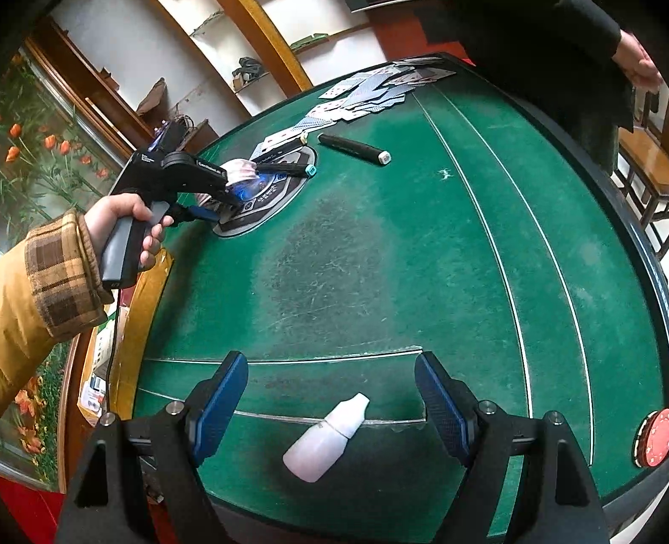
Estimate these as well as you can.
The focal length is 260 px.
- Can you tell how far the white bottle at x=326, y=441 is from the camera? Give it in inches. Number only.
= 5
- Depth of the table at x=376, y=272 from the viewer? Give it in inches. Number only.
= 8
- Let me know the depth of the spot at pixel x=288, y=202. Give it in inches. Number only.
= 12
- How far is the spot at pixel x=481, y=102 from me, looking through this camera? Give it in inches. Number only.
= 11
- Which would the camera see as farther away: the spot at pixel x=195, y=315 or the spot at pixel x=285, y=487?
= spot at pixel x=195, y=315
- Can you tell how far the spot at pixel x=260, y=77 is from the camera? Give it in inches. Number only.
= 47
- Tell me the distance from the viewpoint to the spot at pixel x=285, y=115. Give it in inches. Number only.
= 22
